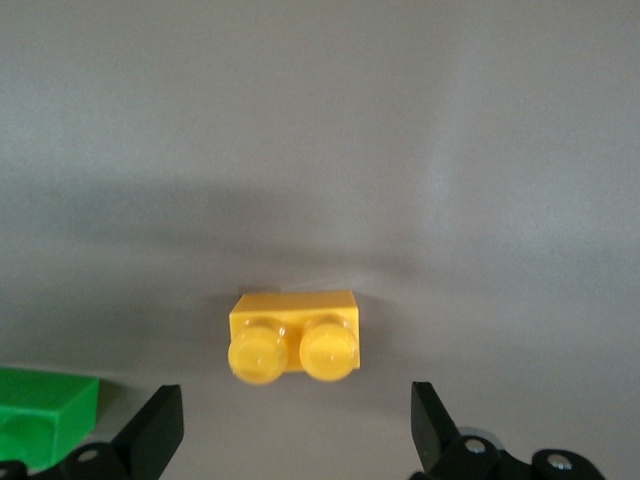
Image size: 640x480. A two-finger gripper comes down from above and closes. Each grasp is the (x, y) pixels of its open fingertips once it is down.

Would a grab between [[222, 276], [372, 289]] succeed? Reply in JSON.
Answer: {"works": false, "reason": "slips"}

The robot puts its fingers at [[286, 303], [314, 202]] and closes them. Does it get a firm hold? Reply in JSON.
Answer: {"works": false, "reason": "finger_hits_object"}

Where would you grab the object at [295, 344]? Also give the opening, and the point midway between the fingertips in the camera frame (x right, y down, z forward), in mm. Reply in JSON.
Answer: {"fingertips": [[295, 282], [298, 376]], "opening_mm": 53, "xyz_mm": [-14, 47, 209]}

